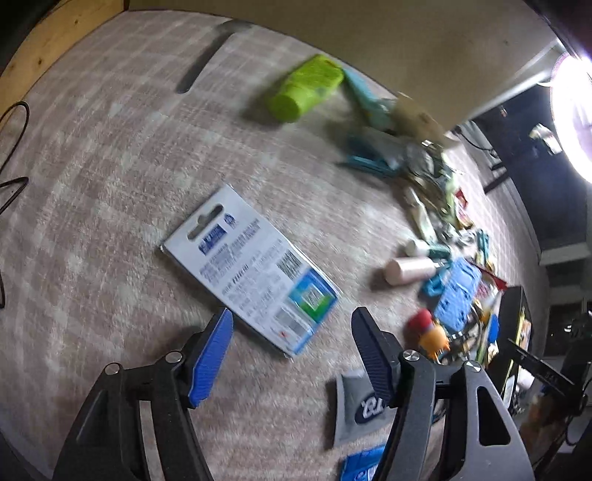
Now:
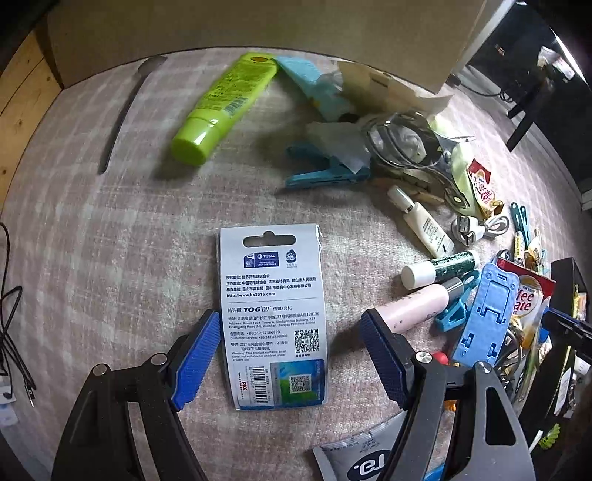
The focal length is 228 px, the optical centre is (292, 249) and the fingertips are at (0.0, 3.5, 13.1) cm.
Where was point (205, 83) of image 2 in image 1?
[287, 62]
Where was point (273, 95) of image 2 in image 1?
[337, 95]
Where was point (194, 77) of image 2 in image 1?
[277, 53]
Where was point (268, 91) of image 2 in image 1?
[335, 91]
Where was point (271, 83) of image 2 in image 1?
[338, 86]
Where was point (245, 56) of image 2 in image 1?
[319, 57]
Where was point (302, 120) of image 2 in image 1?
[356, 121]
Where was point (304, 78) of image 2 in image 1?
[364, 94]
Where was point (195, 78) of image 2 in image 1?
[278, 55]
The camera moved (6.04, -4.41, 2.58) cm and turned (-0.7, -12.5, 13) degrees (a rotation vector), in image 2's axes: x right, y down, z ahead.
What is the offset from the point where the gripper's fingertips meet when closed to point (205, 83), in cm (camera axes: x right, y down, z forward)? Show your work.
Match in image 1: (287, 62)
Lens distortion: too large to triangulate
Estimated depth ≈ 13.8 cm
Right of the camera ≈ -7.1 cm
Down from the camera ≈ -13.5 cm
From the fingertips = (right, down, depth) - fingertips = (-7.1, -13.5, 13.8) - (0.0, 3.5, 13.1) = (-7.1, -17.0, 0.7) cm
Between the fingers? no
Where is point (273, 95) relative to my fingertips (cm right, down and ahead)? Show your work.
Match in image 1: (337, 95)
Lens distortion: too large to triangulate
Estimated depth ≈ 14.0 cm
Right of the camera ≈ -1.4 cm
Down from the camera ≈ -11.4 cm
From the fingertips = (right, down, depth) - fingertips = (-1.4, -11.4, 14.0) - (0.0, 3.5, 13.1) = (-1.4, -14.9, 0.9) cm
Between the fingers? no
